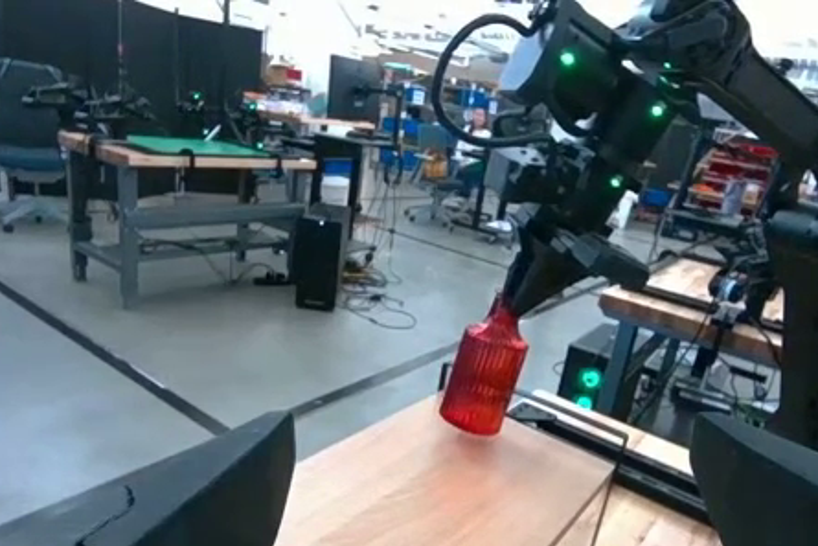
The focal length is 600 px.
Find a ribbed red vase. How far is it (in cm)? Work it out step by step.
Position in the image: (493, 348)
Endpoints: (466, 431), (506, 309)
Apparent span = √((506 − 466)² + (431 − 309)²) = 128 px
True span ≈ 12.0 cm
Depth = focal length × true span / apparent span = 600 × 12.0 / 128 = 56.2 cm
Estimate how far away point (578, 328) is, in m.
4.150
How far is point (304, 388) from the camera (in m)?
2.729
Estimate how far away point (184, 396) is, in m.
2.485
